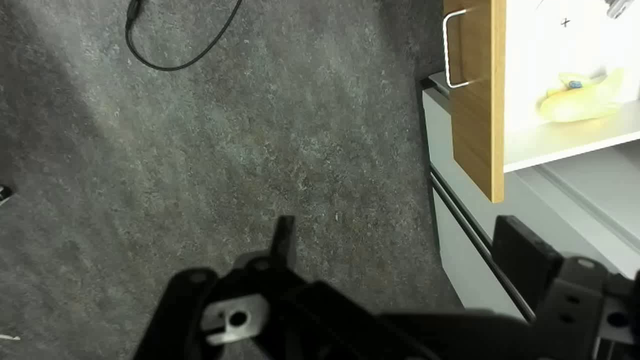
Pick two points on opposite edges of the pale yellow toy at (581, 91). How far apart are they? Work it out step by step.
True span ~ 6.9 cm
Opposite edges: (580, 75), (584, 119)
Span in pixels = sqrt((584 - 580)**2 + (119 - 75)**2) = 44 px
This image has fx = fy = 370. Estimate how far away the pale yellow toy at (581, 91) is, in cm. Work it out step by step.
Depth = focal length * true span / span in pixels = 370 * 6.9 / 44 = 58.0 cm
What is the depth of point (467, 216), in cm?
117.3
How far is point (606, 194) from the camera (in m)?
0.646
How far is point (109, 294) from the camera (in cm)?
184.8
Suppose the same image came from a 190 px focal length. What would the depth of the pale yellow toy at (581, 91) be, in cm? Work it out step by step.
Depth = focal length * true span / span in pixels = 190 * 6.9 / 44 = 29.8 cm
